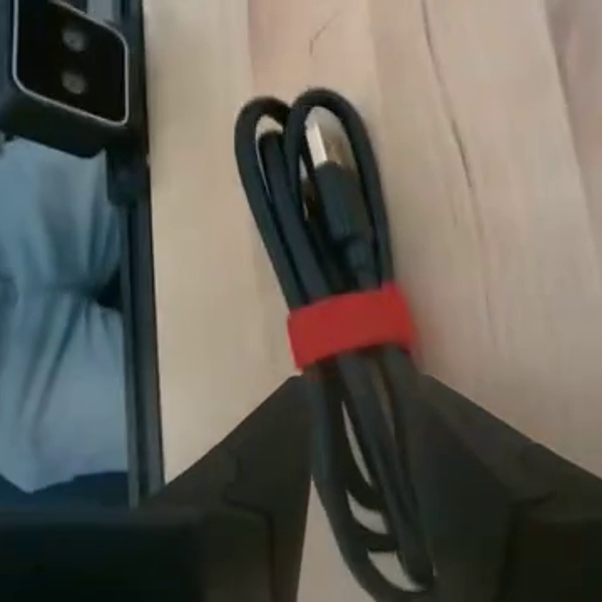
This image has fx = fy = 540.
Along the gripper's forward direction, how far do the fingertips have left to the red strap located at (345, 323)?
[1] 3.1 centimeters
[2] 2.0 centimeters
[2]

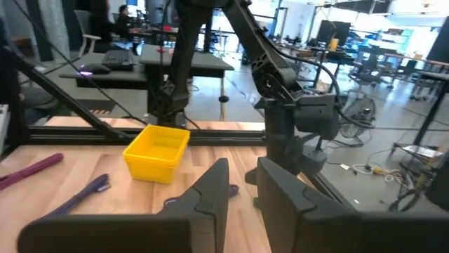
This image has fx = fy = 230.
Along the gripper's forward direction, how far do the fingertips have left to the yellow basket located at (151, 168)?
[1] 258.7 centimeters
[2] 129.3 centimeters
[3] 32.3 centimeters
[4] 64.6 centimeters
[3]

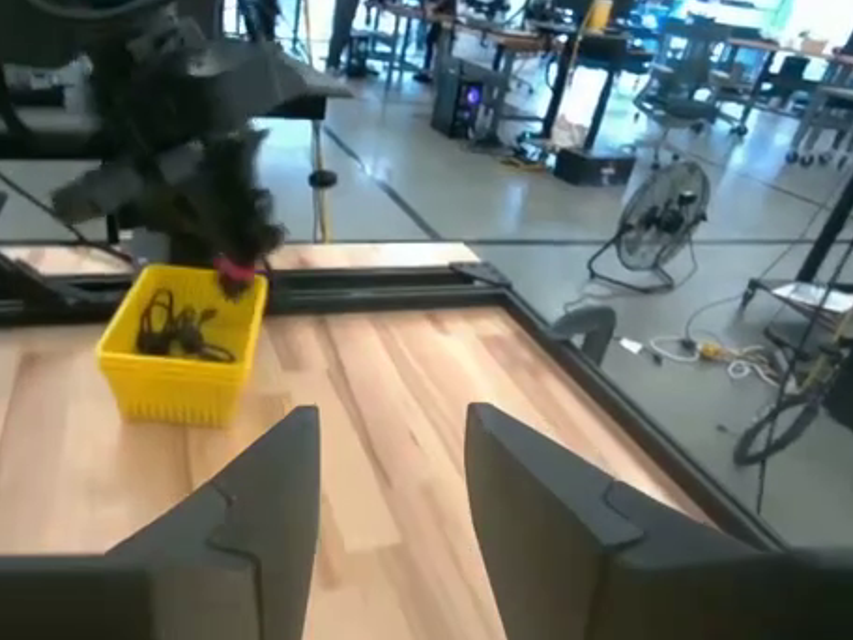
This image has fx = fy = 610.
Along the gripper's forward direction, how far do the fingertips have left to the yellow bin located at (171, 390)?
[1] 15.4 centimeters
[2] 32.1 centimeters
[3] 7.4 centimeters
[2]

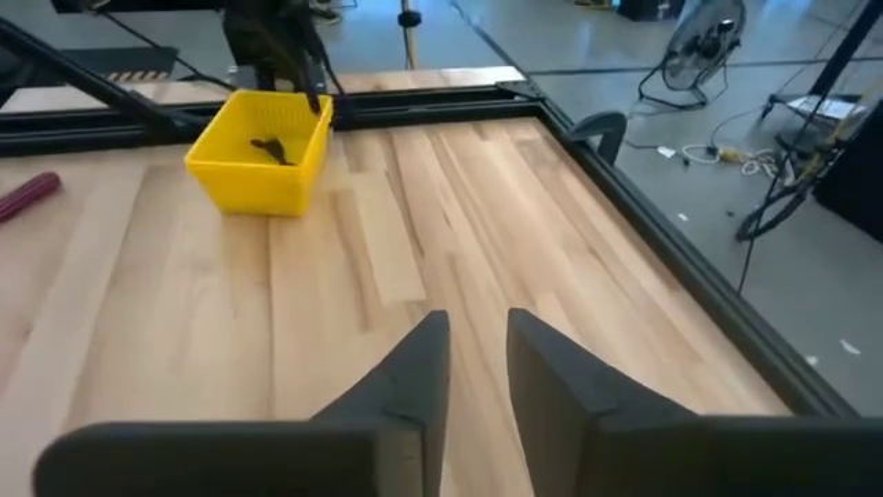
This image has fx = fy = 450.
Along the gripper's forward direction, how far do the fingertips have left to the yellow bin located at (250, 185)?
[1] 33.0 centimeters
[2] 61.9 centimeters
[1]

